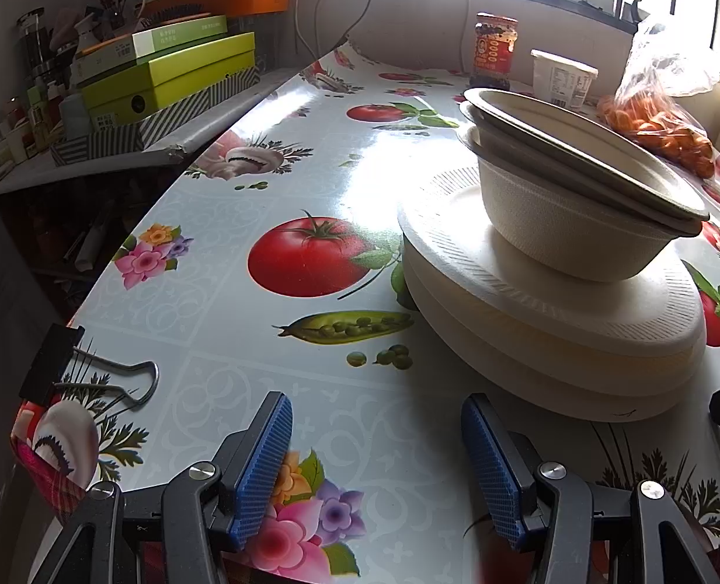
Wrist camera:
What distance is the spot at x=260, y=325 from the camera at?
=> 15.7 cm
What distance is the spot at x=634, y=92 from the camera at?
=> 36.9 cm
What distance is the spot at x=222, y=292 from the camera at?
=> 17.3 cm
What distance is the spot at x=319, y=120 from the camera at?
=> 35.2 cm
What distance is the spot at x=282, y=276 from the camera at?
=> 18.0 cm
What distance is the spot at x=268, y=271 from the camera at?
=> 18.2 cm
